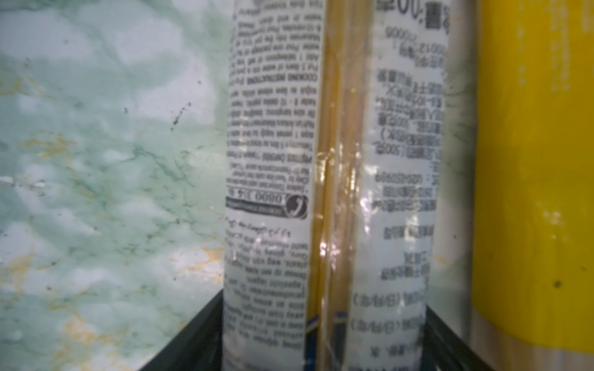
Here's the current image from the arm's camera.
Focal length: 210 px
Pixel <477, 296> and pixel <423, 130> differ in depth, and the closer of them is pixel <423, 130>.
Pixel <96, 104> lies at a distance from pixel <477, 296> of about 18.6 cm.
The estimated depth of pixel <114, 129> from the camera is 9.5 cm.
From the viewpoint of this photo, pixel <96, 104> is 9.4 cm away.
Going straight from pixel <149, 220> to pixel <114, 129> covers 4.2 cm.
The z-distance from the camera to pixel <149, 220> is 9.6 cm.
